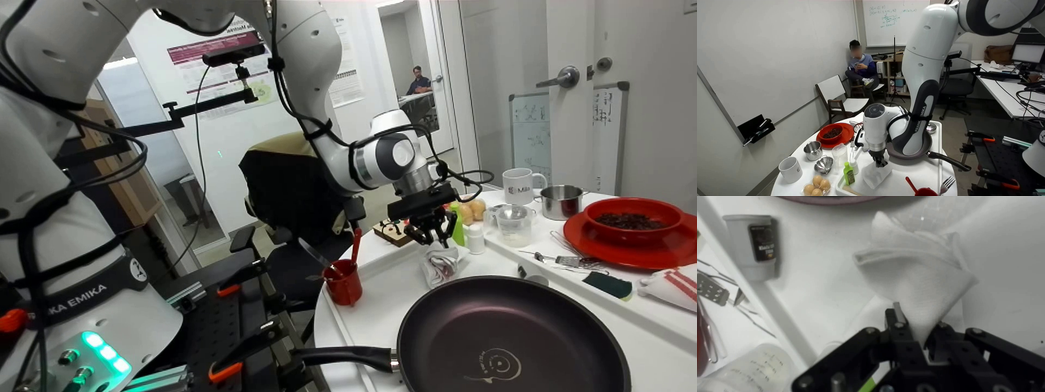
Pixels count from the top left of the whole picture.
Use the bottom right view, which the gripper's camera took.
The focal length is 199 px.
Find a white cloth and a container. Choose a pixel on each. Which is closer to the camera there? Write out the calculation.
White cloth: at (914, 272), depth ≈ 14.2 cm
Container: at (751, 247), depth ≈ 21.0 cm
Compare the depths: 14.2 < 21.0
Closer to the camera: white cloth
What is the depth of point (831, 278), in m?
0.239
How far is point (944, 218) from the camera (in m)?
0.195
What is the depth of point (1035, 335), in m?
0.204
